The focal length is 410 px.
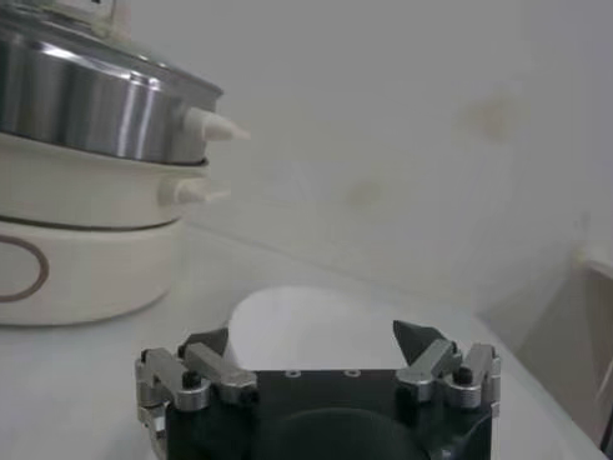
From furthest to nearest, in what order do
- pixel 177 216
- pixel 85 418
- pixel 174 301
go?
1. pixel 174 301
2. pixel 177 216
3. pixel 85 418

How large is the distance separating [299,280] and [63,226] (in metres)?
0.371

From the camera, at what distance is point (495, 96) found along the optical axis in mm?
674

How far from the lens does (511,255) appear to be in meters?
0.719

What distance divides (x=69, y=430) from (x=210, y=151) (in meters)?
0.520

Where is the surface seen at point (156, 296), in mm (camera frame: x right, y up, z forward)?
(-151, -67, 408)

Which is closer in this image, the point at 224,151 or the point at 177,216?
the point at 177,216

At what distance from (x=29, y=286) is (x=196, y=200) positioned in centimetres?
14.1

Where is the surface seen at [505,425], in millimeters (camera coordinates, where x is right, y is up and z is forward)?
(188, -186, 390)

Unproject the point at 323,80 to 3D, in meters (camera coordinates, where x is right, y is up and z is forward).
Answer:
(0.028, 0.242, 0.674)

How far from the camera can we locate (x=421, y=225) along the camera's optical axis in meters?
0.712

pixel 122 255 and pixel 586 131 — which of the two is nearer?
pixel 122 255

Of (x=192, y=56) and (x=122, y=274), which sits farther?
(x=192, y=56)

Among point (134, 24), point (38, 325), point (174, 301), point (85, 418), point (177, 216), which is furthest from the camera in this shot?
point (134, 24)

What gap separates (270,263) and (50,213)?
15.31 inches

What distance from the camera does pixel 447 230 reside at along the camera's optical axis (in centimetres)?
71.3

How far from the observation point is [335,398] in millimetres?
147

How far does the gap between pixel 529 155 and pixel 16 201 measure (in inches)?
27.99

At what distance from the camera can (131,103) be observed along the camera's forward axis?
0.296 metres

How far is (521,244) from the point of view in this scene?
0.715 metres

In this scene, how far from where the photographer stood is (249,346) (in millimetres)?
359

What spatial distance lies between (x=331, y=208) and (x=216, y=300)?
0.304 metres

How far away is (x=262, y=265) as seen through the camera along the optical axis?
2.057 feet
